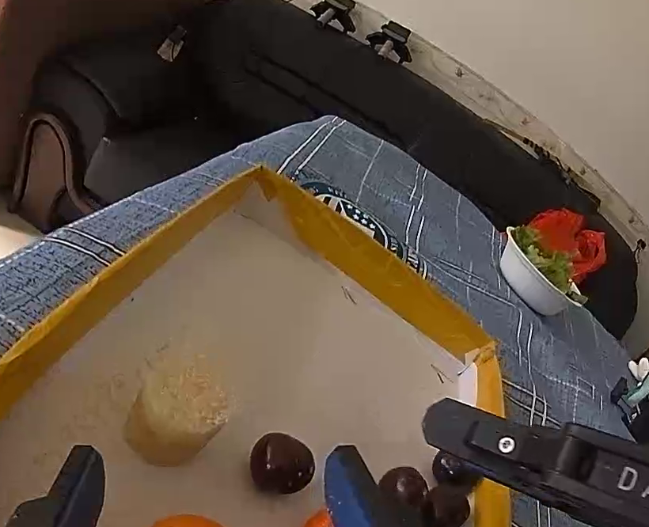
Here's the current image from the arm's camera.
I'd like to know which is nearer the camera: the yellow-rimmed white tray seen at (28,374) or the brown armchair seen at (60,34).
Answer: the yellow-rimmed white tray
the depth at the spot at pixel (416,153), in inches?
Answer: 60.3 inches
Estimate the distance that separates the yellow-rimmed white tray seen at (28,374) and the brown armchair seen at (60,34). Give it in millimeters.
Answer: 1284 millimeters
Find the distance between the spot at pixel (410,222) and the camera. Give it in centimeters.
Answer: 57.1 centimeters
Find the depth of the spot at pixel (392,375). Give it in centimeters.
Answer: 31.7 centimeters
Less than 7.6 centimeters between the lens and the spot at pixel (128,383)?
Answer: no
